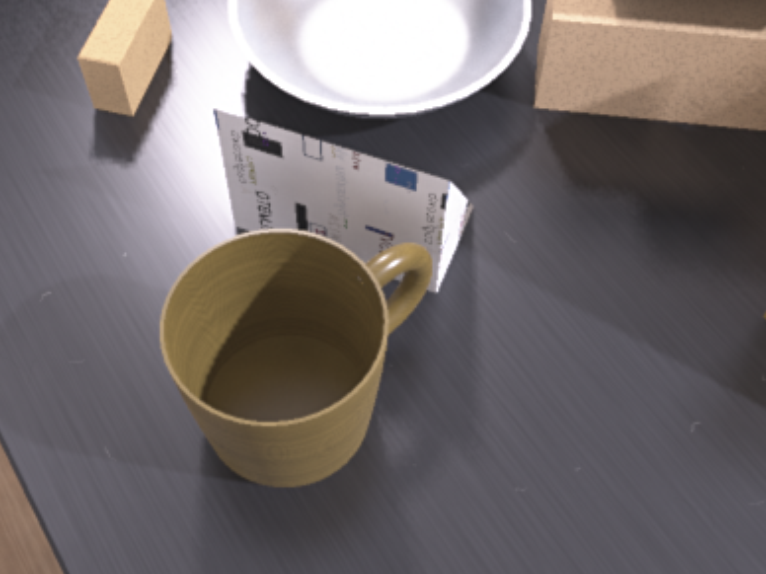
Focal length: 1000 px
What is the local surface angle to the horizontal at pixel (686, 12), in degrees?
0
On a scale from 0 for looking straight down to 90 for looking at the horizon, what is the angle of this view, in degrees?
33
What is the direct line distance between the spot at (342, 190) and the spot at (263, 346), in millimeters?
68
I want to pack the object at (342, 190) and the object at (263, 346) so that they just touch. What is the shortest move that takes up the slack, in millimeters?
11
